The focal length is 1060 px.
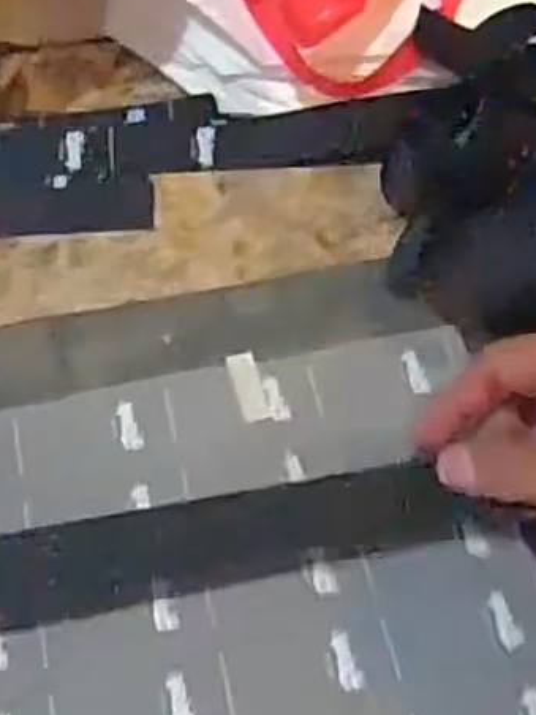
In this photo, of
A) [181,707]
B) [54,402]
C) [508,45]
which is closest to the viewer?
[181,707]

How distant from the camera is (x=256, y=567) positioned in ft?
1.387

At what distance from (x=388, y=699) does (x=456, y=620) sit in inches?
1.54

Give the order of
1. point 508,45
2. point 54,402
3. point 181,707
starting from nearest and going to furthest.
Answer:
point 181,707, point 54,402, point 508,45

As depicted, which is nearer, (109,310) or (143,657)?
(143,657)

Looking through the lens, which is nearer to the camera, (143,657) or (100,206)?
(143,657)

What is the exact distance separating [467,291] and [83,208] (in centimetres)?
18.0

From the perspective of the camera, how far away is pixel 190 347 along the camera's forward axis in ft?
1.519

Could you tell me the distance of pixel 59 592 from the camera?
41.2 cm

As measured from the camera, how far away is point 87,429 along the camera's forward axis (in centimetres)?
44.3

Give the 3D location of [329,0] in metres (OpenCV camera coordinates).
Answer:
(0.030, -0.171, 0.497)

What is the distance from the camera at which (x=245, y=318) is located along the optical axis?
18.63 inches

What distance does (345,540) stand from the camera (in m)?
0.427

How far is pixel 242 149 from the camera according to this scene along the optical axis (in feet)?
1.669

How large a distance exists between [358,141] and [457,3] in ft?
0.311

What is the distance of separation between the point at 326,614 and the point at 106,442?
0.362ft

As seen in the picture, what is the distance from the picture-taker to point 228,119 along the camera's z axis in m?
0.515

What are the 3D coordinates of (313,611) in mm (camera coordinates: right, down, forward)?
(18, 95, 416)

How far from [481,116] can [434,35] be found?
0.048m

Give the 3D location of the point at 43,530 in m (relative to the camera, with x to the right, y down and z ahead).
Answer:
(-0.086, 0.066, 0.421)

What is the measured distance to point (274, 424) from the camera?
44.9 centimetres

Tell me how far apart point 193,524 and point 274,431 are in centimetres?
5.1

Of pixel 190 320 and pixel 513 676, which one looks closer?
pixel 513 676
